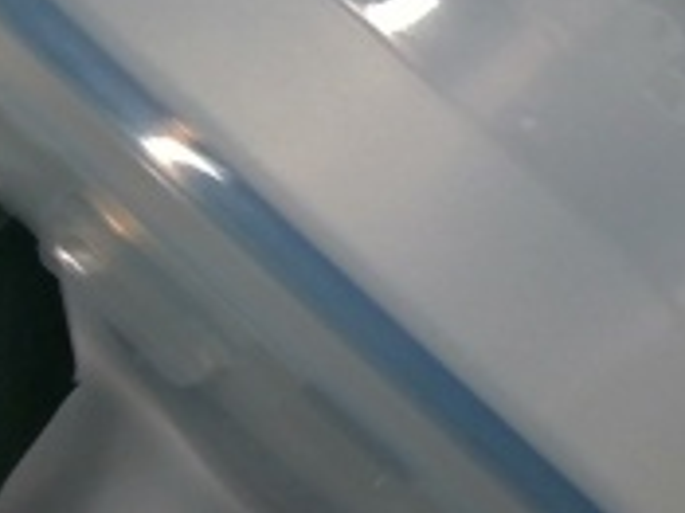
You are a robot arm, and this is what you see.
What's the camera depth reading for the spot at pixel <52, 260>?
The camera is 3.5 inches from the spot at pixel <52, 260>.
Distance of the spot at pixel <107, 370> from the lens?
Somewhere near 5.2 inches.
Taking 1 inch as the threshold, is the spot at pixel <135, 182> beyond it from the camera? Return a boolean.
true
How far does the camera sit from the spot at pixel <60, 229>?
I'd say 3.4 inches.
